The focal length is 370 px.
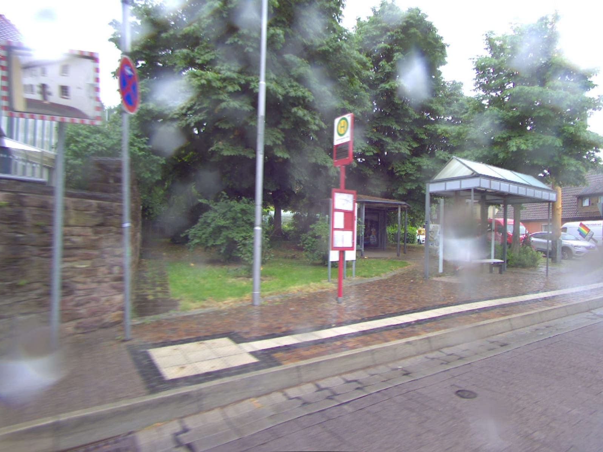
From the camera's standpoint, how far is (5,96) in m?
3.82

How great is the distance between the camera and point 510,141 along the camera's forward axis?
1182 centimetres

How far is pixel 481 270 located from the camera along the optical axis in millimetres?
11139

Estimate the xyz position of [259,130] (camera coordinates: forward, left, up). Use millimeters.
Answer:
(6440, 715, 1580)

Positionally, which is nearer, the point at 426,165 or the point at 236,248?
the point at 236,248

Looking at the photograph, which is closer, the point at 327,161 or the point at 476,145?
the point at 327,161

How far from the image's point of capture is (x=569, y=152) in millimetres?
12430

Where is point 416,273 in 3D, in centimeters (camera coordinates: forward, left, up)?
(1034, -326, -128)

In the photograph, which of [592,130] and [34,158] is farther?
[34,158]

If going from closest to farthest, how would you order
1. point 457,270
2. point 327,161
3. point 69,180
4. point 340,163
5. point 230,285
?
point 340,163, point 230,285, point 457,270, point 327,161, point 69,180

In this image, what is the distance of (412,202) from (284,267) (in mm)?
12411

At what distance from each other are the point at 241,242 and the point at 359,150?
36.9ft

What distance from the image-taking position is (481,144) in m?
13.9

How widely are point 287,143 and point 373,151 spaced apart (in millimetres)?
9574

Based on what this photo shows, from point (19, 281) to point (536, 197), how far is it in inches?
514

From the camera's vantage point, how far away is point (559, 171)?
490 inches

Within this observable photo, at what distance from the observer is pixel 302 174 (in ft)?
70.1

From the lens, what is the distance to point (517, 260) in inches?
548

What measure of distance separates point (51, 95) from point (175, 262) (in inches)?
276

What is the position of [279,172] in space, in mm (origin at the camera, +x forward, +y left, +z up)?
(16426, 947, 2252)

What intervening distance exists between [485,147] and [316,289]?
975 centimetres

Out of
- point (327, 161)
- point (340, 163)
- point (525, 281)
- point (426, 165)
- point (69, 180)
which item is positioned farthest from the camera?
point (426, 165)

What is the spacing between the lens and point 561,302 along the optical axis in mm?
6949
